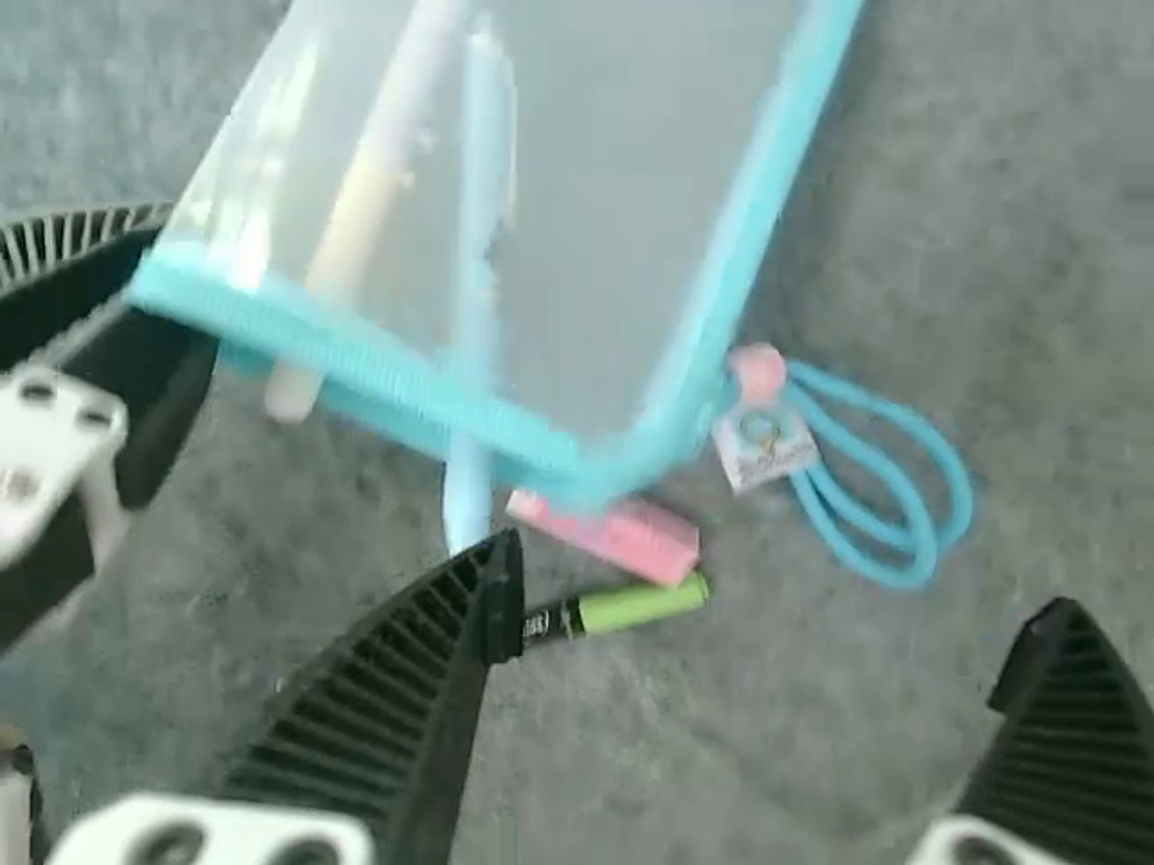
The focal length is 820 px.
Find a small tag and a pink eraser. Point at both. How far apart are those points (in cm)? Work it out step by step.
Small tag: at (756, 440), depth ≈ 25.5 cm
Pink eraser: at (604, 530), depth ≈ 25.2 cm
Offset in the image plane ≈ 5.5 cm
Depth offset = 25.5 - 25.2 = 0.3 cm
Straight-line distance = √(offset in the image plane² + depth offset²) = √(5.5² + 0.3²) = 5.5 cm
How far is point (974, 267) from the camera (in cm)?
25.4
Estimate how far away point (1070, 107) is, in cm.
24.7
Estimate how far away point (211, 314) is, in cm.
16.2
